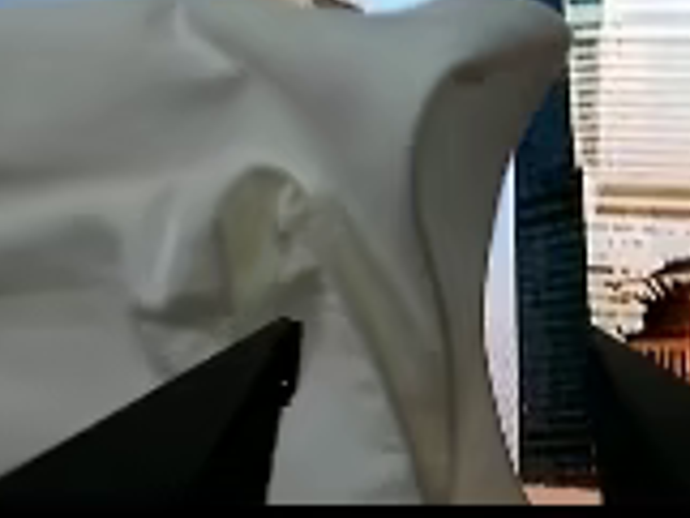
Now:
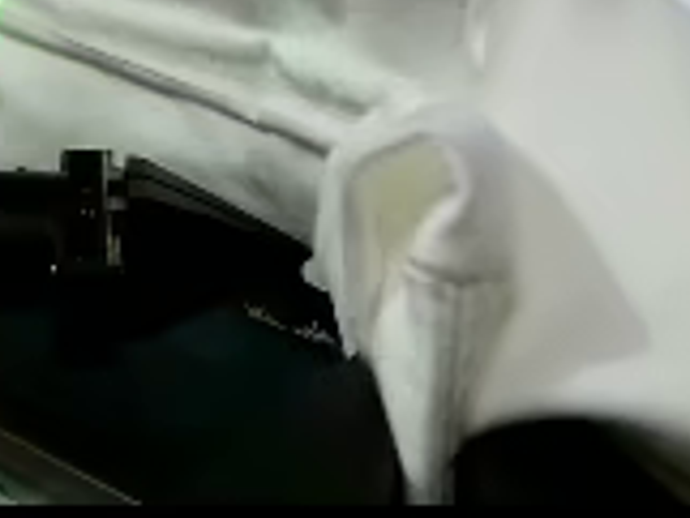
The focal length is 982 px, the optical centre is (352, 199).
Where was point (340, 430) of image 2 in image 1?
on the gripper
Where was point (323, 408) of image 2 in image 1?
on the gripper
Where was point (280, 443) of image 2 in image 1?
on the gripper
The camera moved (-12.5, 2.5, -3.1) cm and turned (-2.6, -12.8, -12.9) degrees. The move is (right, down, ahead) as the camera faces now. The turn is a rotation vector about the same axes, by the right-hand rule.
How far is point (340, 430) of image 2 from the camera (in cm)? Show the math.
In image 1: it moves with the camera, so can't triangulate
Depth by eye ≈ 12.0 cm
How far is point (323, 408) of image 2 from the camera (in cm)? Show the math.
In image 1: it moves with the camera, so can't triangulate
Depth by eye ≈ 12.6 cm
